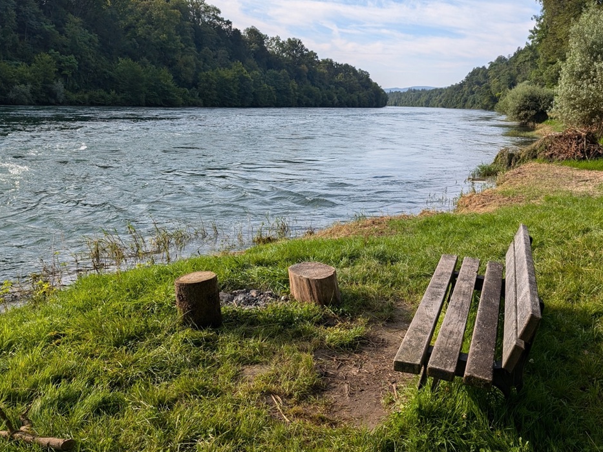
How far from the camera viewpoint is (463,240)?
6.81 metres

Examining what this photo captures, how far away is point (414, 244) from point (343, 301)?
7.29 ft

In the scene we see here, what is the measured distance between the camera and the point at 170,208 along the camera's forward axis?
12375 mm

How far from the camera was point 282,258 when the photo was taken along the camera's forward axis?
6324mm

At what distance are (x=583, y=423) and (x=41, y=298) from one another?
19.1ft

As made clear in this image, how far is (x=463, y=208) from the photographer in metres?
11.3

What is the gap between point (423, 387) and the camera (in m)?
3.20

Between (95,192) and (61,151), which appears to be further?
(61,151)

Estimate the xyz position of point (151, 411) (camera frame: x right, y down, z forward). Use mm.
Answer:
(-980, 1220, 3189)

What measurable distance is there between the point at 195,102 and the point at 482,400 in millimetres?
75356

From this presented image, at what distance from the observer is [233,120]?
4469 centimetres

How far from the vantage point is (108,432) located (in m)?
3.02

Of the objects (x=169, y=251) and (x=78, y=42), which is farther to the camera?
(x=78, y=42)

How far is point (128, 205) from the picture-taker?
1255 cm

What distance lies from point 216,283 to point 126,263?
4451 millimetres

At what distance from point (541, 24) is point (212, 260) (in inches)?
2218

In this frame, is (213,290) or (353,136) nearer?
(213,290)

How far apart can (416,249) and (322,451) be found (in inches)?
163

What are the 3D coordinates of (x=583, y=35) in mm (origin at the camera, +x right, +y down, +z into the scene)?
(9653, -6545, 15735)

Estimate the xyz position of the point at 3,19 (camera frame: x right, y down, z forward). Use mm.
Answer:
(-33209, -23095, 55326)

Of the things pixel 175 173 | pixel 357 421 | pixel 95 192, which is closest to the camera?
pixel 357 421

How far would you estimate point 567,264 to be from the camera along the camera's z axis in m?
5.33

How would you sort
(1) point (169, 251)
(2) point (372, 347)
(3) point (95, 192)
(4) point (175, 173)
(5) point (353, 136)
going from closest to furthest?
(2) point (372, 347)
(1) point (169, 251)
(3) point (95, 192)
(4) point (175, 173)
(5) point (353, 136)
